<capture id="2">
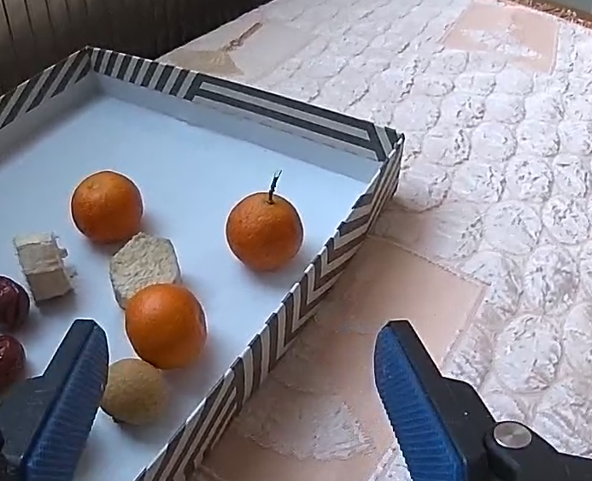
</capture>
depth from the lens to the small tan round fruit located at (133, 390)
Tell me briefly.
16.7 cm or so.
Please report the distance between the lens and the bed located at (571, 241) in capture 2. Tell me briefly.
The depth is 24.8 cm.
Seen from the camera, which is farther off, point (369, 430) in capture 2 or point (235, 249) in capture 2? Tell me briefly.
Point (235, 249) in capture 2 is further away.
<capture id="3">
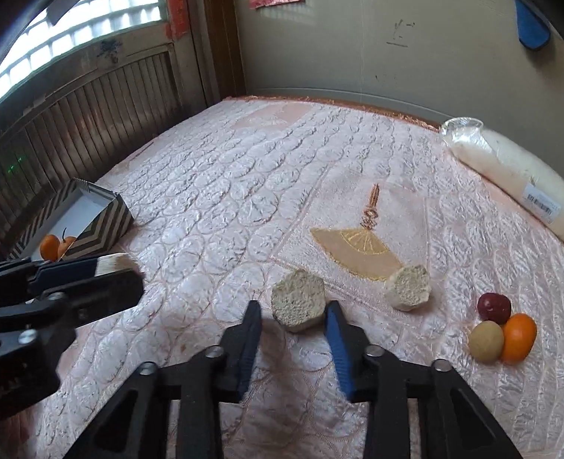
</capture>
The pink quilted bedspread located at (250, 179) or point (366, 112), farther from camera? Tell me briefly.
Point (366, 112) is farther.
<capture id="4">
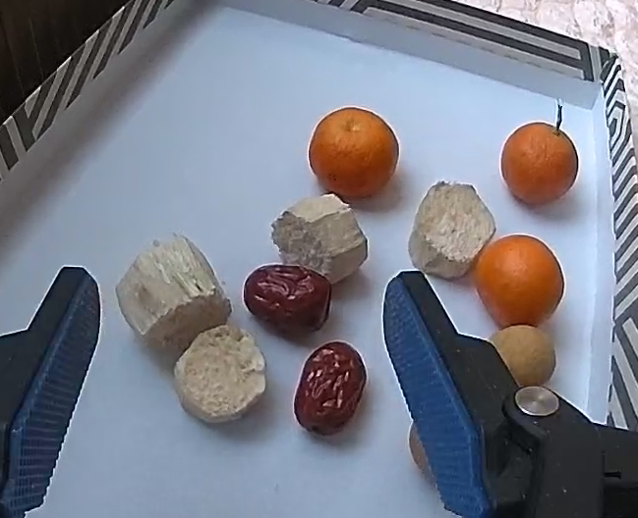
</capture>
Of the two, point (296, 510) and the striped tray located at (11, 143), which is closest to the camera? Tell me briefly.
It looks like point (296, 510) is nearer.
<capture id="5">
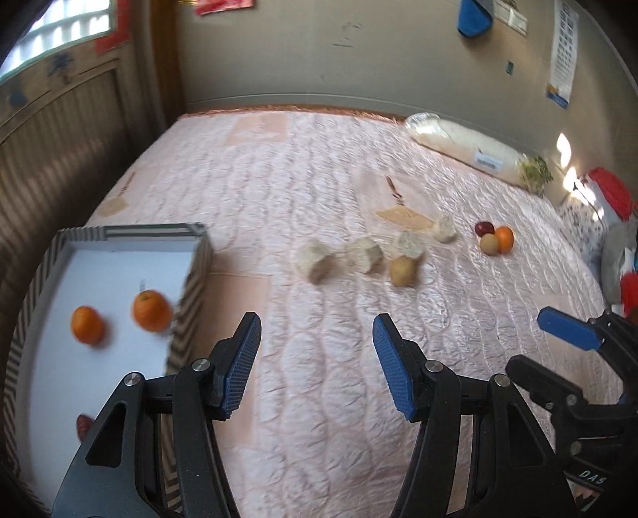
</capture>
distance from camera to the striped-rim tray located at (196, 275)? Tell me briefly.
Roughly 17.2 cm.
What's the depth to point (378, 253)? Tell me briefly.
Close to 20.3 cm.
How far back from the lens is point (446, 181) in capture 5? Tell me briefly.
Looks like 32.7 cm.
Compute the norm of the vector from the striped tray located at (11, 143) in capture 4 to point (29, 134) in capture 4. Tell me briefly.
Just about 0.9 cm.
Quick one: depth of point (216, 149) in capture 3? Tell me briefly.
Around 28.9 cm.
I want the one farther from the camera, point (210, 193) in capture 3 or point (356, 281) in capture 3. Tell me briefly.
point (210, 193) in capture 3
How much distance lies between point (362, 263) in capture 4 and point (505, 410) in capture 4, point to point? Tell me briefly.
Close to 12.4 cm.
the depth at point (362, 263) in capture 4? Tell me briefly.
Depth: 20.5 cm.
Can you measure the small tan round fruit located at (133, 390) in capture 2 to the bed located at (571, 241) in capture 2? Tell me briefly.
I'd say 21.9 cm.
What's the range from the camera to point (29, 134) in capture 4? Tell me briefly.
Approximately 20.1 cm.
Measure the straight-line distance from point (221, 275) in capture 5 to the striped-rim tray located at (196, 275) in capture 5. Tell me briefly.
Straight line: 3.0 cm.
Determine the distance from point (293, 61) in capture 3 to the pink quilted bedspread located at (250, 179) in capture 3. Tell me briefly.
Estimated: 54.4 cm.
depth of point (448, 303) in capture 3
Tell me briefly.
I'd say 11.4 cm.
